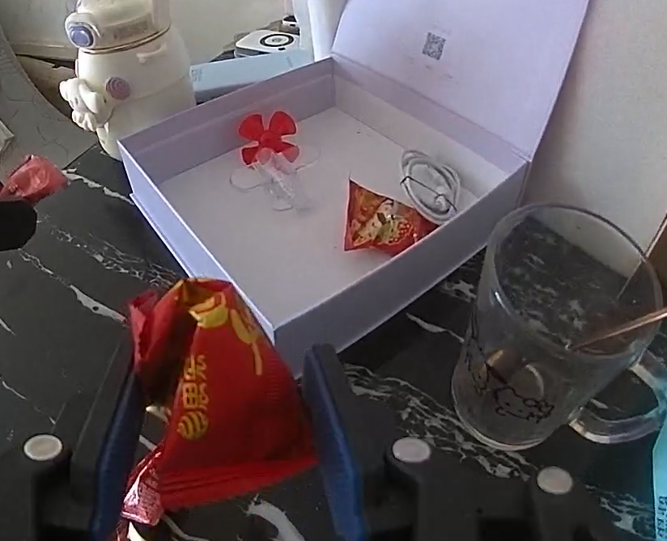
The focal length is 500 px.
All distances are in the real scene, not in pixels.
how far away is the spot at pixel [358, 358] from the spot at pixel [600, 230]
15.7 cm.
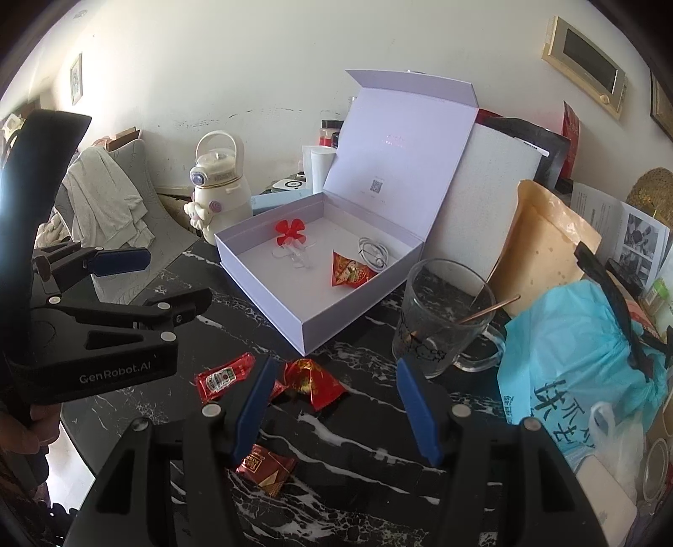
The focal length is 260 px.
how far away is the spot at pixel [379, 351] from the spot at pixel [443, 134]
31.3 cm.
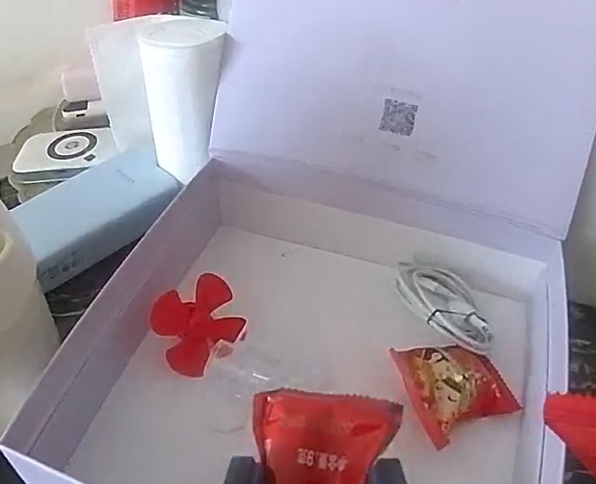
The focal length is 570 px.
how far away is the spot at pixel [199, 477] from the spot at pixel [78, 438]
6.5 cm.
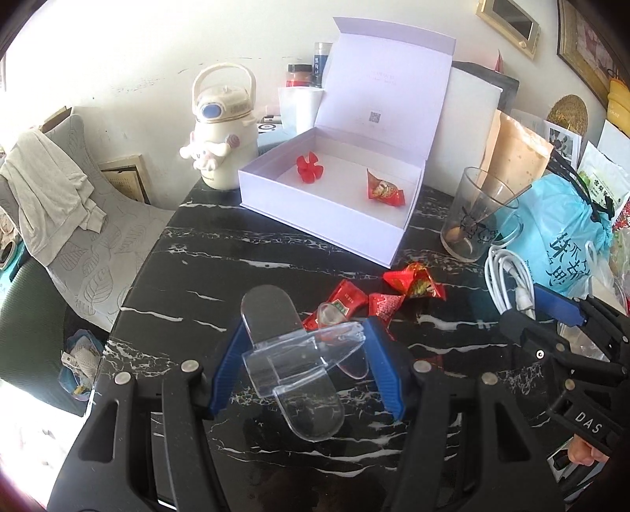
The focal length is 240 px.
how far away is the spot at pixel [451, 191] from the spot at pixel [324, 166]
24.9 cm.
